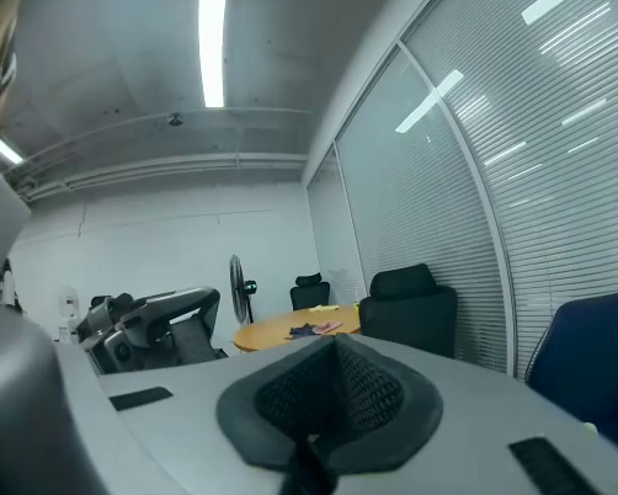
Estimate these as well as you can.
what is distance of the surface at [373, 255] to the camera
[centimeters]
Approximately 136.5 cm.
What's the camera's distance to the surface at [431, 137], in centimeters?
Maybe 73.2 cm.
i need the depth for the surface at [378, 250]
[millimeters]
That's 1303 mm.
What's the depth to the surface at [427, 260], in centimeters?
88.6 cm from the camera.
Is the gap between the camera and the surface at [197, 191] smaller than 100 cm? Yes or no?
no
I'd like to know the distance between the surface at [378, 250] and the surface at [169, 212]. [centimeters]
About 295.9 cm, straight-line.
